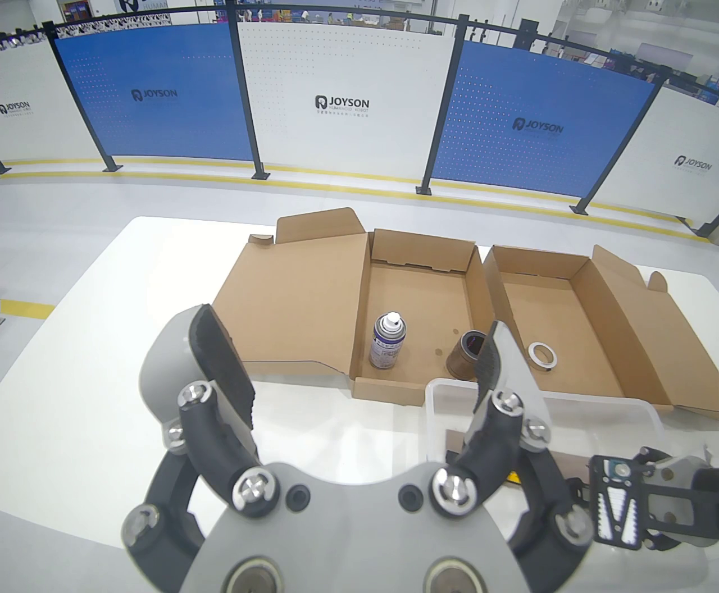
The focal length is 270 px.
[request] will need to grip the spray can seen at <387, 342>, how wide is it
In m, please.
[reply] 0.040
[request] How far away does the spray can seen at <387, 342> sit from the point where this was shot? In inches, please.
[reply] 14.1
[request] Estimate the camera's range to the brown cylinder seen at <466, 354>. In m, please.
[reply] 0.374
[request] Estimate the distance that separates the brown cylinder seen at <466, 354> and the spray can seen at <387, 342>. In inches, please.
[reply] 4.5
